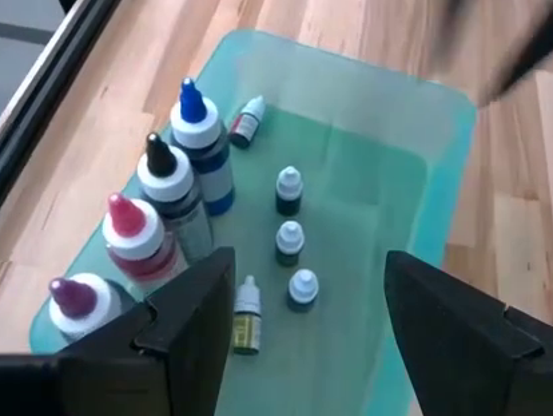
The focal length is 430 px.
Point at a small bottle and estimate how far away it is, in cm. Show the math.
Position in the image: (247, 298)
Edge pixels: (245, 354), (249, 276)
Apparent span = √((249 − 245)² + (354 − 276)²) = 78 px
Actual span ≈ 4.9 cm
Distance = focal length × actual span / apparent span = 430 × 4.9 / 78 = 27.0 cm
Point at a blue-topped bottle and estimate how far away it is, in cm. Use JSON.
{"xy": [201, 138], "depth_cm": 24.7}
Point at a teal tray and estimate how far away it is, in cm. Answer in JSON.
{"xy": [370, 127], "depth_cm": 35.5}
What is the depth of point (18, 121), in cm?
34.7
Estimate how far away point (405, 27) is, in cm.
42.7
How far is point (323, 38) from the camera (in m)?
0.418
